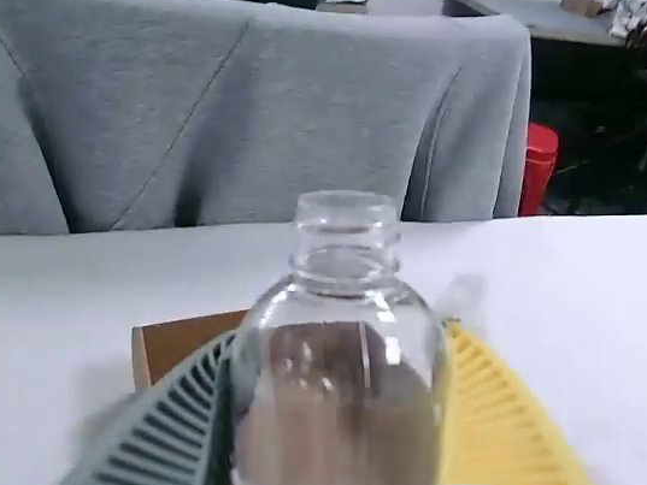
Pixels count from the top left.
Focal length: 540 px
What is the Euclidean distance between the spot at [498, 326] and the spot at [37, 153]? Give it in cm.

38.8

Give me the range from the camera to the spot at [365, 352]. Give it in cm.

9.4

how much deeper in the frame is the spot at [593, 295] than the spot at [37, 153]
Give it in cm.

9.2

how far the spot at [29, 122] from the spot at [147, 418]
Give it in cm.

38.4

